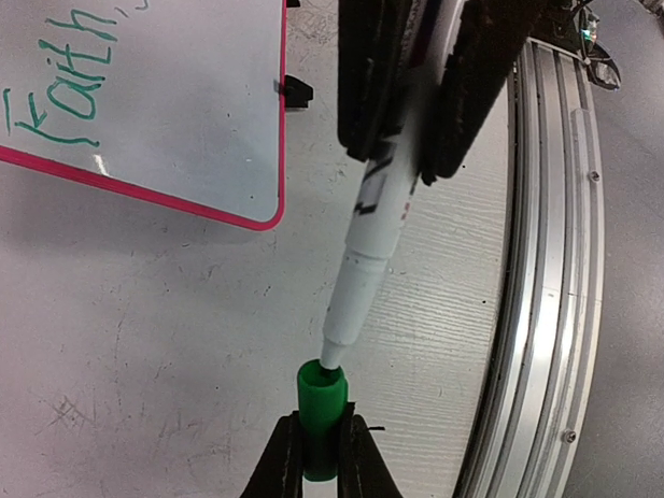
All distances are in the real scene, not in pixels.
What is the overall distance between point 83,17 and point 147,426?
11.67 inches

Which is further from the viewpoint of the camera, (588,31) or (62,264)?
(588,31)

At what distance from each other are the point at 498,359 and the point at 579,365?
7.9 centimetres

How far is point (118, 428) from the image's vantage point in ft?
0.810

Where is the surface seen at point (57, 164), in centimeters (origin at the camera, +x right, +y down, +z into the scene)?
(-12.9, -3.9, 13.6)

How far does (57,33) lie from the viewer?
13.5 centimetres

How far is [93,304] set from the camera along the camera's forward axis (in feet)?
0.892

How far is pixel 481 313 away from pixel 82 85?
0.314 meters

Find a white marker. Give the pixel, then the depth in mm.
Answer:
(366, 259), 67 mm

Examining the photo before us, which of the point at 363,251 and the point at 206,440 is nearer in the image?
the point at 363,251

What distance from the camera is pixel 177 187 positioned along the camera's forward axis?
194 millimetres

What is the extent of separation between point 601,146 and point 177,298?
43.9cm

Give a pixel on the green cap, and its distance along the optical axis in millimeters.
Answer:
[319, 415], 79 millimeters

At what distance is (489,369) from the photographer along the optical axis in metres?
0.265

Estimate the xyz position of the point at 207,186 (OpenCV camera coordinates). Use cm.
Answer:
(-7.6, -3.8, 21.2)

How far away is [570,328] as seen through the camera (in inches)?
10.33

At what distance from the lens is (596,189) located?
294mm

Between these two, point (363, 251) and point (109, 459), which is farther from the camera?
point (109, 459)

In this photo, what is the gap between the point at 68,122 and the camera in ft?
0.464
